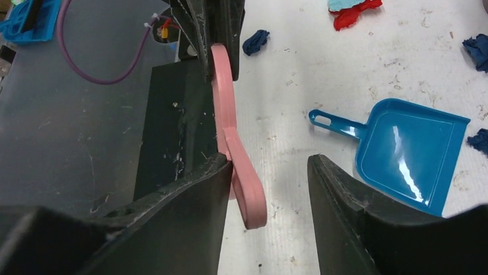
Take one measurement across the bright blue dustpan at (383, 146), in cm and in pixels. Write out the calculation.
True span ≈ 15.7 cm
Endpoints: (326, 129), (454, 167)
Span in pixels = sqrt((454 - 326)^2 + (167 - 129)^2) = 134 px
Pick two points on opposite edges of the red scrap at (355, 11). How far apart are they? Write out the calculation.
True span ≈ 7.5 cm
Endpoints: (334, 20), (381, 2)
Span in pixels = sqrt((381 - 334)^2 + (20 - 2)^2) = 50 px
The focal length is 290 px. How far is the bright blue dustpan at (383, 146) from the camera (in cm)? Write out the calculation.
Depth = focal length * true span / span in pixels = 290 * 15.7 / 134 = 34.0 cm
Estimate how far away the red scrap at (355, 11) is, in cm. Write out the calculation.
Depth = focal length * true span / span in pixels = 290 * 7.5 / 50 = 43.5 cm
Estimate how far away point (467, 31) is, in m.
0.402
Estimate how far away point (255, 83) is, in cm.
45.8
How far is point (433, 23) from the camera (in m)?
0.420
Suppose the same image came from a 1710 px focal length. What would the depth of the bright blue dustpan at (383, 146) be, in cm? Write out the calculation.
Depth = focal length * true span / span in pixels = 1710 * 15.7 / 134 = 200.4 cm
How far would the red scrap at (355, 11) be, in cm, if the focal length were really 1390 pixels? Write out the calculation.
Depth = focal length * true span / span in pixels = 1390 * 7.5 / 50 = 208.5 cm
